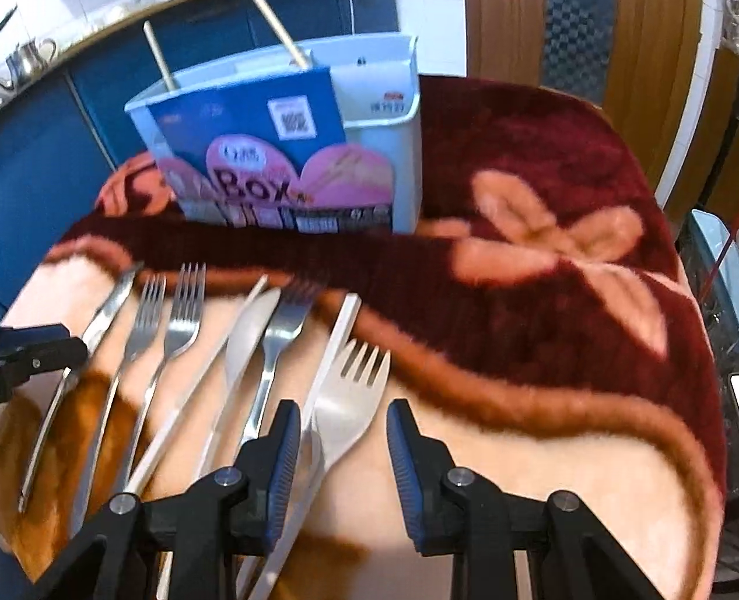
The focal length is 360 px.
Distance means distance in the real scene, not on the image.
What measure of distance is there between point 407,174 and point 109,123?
0.701 meters

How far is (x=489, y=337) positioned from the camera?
0.167 meters

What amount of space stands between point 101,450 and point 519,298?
24.2 centimetres

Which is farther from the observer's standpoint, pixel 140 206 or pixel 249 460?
pixel 140 206

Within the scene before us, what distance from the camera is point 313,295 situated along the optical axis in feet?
0.599

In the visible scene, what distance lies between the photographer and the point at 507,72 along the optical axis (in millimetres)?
1097

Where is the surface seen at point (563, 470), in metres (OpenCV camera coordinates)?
(0.085, 0.071, 0.124)

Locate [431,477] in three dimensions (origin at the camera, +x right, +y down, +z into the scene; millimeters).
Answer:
(16, 44, 80)

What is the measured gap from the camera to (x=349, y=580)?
0.105 meters

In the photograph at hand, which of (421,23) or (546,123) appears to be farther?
(421,23)

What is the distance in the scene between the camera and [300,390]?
0.519 ft

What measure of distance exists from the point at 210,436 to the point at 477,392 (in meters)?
0.122

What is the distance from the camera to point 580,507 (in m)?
0.063

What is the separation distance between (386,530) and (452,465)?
0.191 feet

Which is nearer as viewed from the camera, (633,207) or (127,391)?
(127,391)

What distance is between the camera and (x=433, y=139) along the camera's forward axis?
0.289 metres

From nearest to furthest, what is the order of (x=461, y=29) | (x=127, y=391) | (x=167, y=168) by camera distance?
(x=127, y=391) → (x=167, y=168) → (x=461, y=29)

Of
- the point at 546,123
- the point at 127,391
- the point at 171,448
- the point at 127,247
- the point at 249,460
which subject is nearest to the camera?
the point at 249,460

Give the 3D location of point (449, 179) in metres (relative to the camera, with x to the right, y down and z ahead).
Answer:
(0.061, -0.091, 0.254)

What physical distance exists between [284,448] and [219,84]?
6.51 inches

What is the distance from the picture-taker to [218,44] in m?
0.639

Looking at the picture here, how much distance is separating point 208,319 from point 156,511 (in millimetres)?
137

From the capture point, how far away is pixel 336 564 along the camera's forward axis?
0.110 m
